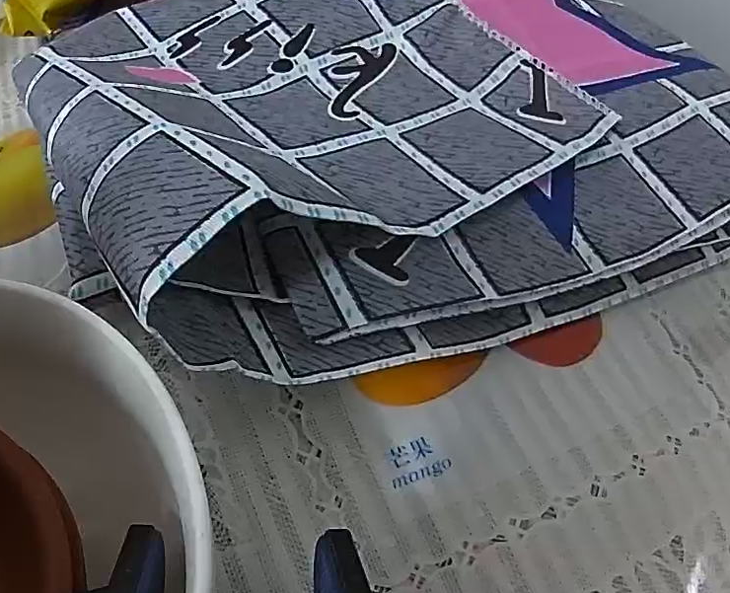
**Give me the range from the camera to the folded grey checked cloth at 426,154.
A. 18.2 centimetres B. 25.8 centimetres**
A

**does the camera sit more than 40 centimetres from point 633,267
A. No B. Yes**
A

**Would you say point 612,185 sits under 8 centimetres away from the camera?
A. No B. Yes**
A

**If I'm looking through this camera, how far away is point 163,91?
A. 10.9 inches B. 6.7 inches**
B

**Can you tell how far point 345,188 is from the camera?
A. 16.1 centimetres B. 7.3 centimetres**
A

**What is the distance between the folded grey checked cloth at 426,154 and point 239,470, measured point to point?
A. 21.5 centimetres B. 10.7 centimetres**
B

